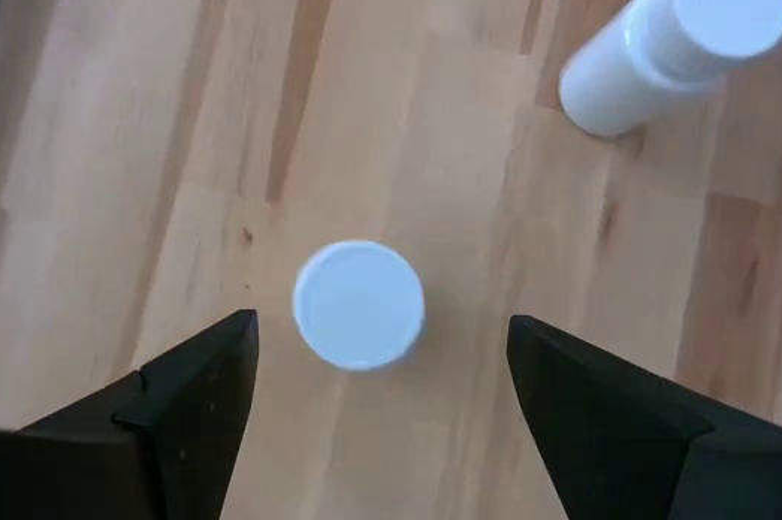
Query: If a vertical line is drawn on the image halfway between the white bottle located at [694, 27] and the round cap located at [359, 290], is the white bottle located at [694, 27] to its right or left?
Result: Right.
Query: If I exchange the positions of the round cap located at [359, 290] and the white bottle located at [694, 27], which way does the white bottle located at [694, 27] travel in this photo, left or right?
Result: Left.
